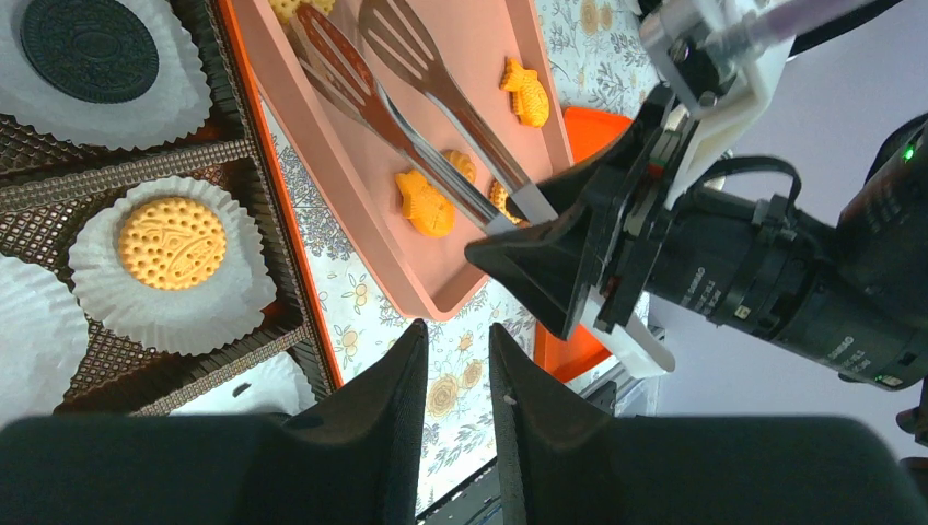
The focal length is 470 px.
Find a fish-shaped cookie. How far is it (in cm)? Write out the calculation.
Position in the image: (520, 82)
Edges: (507, 59), (542, 125)
Size in pixels = sqrt((542 - 507)^2 + (125 - 59)^2) = 75 px
Actual size: about 6.3 cm
Depth = focal length * actual size / size in pixels = 470 * 6.3 / 75 = 39.5 cm
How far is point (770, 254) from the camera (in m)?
0.189
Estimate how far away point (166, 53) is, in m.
0.219
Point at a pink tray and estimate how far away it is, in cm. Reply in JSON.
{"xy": [485, 32], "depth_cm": 37.5}
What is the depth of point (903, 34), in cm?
57.8
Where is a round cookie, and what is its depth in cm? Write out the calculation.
Position in the image: (172, 235)
Edges: (172, 198), (172, 289)
Size in pixels = 289 - 198 = 91 px
Actual size: about 4.6 cm
Depth = focal length * actual size / size in pixels = 470 * 4.6 / 91 = 23.8 cm
